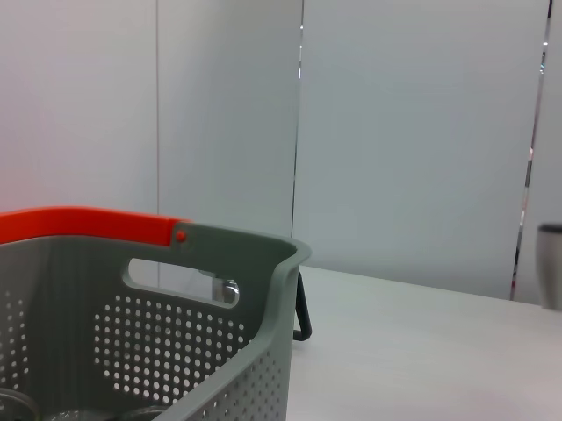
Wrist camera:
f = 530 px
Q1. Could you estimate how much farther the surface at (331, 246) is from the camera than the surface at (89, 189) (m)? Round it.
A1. about 0.44 metres

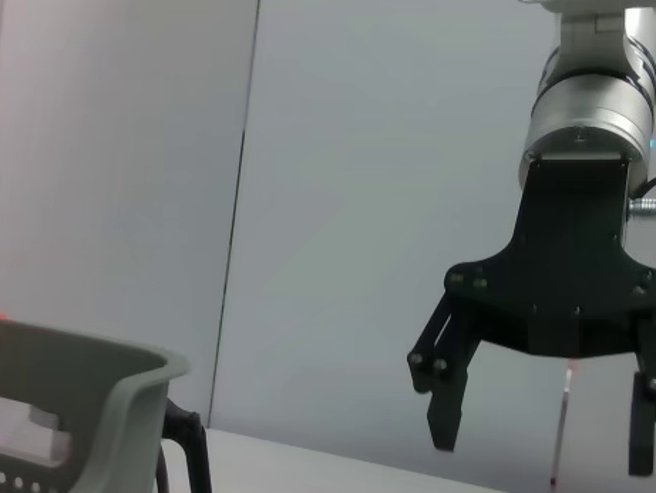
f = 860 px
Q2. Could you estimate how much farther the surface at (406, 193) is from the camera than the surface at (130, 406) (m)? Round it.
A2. about 0.64 metres

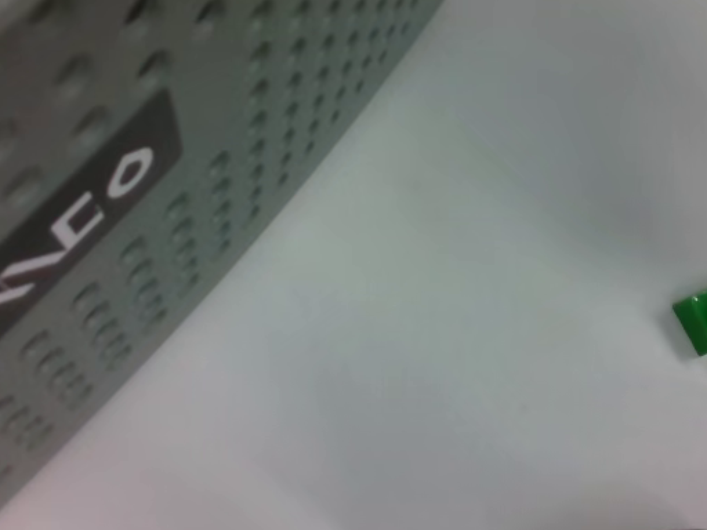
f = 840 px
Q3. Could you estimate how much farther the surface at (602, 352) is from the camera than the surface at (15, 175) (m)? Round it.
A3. about 0.13 metres

